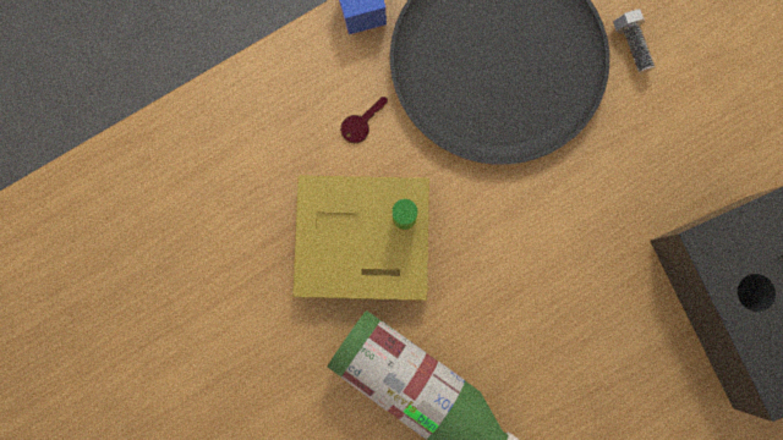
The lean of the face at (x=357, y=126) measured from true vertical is 90°.
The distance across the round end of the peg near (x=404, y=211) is 2 centimetres.
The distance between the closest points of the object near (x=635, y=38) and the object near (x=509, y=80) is 1 centimetre.
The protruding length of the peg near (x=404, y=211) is 4 centimetres.
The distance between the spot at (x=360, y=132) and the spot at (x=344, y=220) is 9 centimetres.
